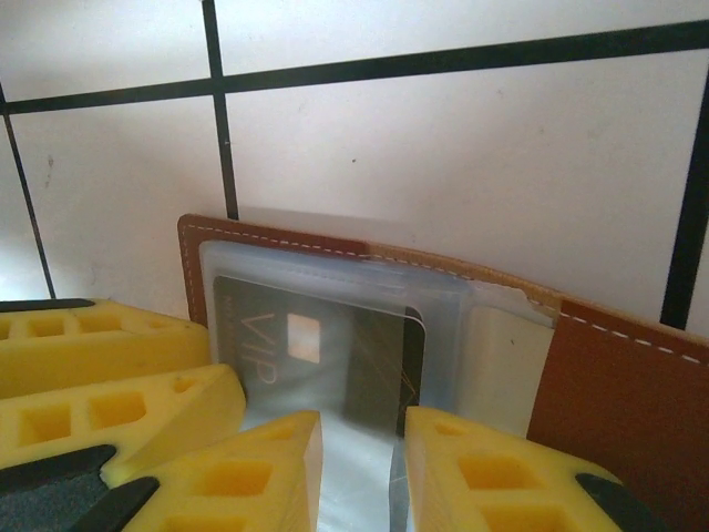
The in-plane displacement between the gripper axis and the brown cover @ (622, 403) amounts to 4.1 centimetres right and 2.3 centimetres up.
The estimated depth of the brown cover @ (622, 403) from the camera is 6.9 centimetres.
